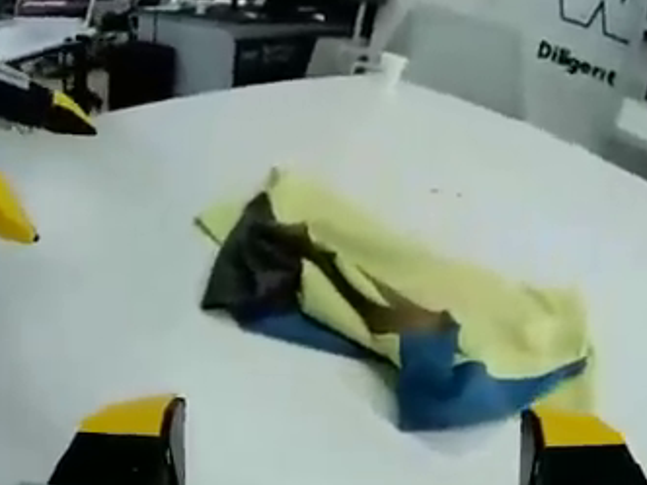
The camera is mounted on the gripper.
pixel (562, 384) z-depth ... 256 mm
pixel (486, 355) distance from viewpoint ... 265 mm
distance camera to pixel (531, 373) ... 255 mm
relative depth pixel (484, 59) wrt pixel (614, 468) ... 1116 mm
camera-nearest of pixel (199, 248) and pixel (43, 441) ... pixel (43, 441)
